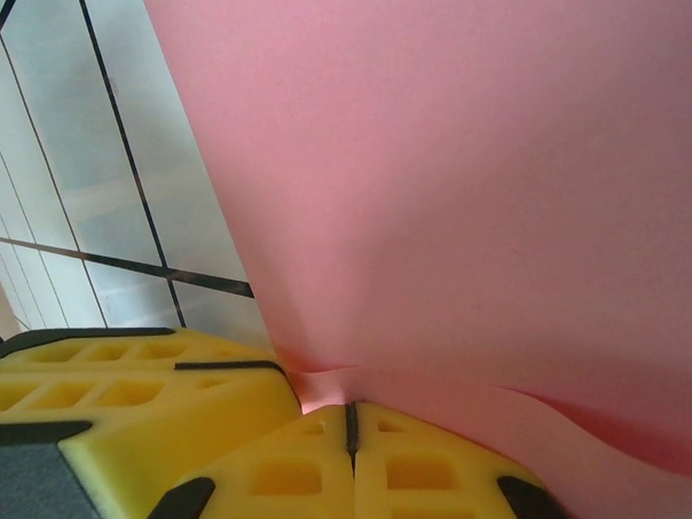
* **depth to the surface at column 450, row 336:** 2.8 inches
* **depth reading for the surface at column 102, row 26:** 4.7 inches
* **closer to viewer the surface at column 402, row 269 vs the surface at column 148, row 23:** the surface at column 402, row 269
